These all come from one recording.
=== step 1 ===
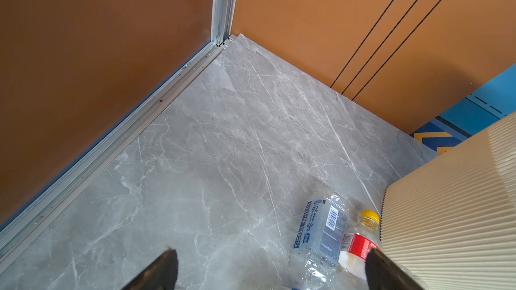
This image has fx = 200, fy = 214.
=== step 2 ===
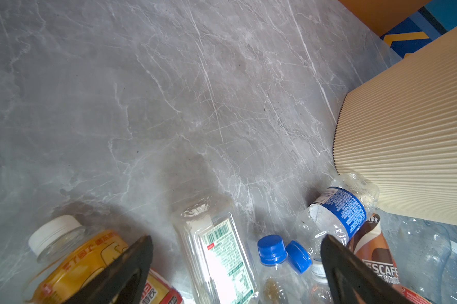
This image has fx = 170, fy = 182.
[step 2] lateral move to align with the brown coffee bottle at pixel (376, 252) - Right: 0.19 metres.
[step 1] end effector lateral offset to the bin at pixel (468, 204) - Right: 0.26 metres.
